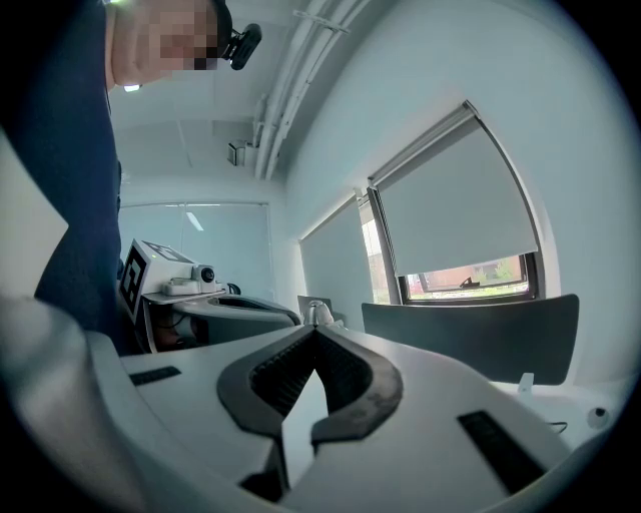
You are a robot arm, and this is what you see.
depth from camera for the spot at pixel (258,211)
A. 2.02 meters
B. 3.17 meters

A

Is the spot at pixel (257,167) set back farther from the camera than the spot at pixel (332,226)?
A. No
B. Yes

B

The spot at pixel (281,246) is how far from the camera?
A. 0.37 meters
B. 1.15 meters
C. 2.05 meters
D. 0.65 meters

C

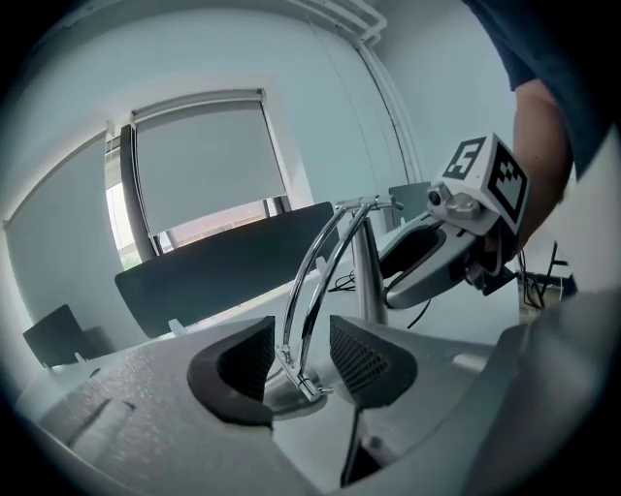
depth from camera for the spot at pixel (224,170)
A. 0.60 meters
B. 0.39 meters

A

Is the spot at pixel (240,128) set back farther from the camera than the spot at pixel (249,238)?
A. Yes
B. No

A

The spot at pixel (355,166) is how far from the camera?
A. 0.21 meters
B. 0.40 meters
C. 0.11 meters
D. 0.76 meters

D

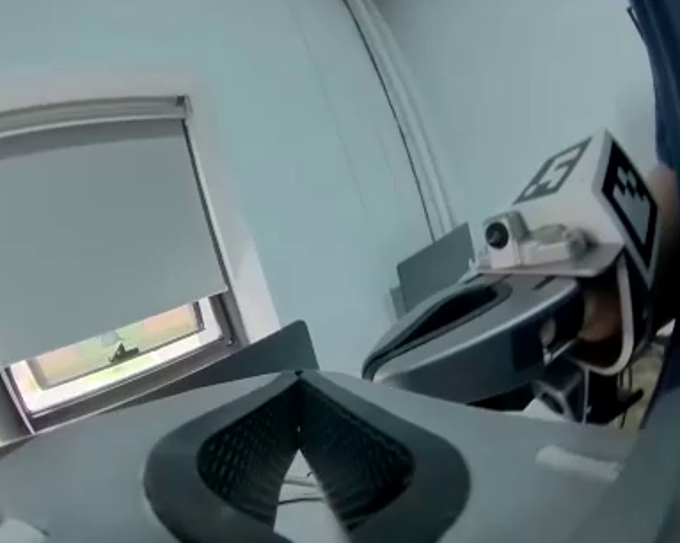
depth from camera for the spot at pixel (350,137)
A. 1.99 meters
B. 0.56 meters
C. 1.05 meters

C

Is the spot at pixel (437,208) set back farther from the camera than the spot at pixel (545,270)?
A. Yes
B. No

A

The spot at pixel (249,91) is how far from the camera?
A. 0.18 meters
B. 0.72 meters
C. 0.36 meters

B

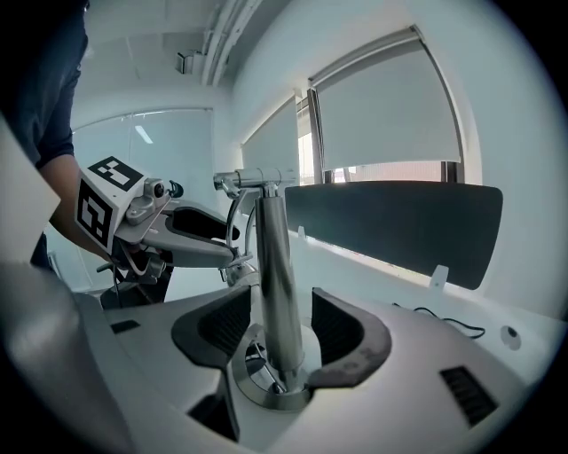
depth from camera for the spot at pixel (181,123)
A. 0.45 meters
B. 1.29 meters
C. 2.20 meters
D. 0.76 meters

B

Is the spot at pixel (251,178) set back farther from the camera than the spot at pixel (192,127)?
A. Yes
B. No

B

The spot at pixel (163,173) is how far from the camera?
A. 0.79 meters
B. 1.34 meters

B

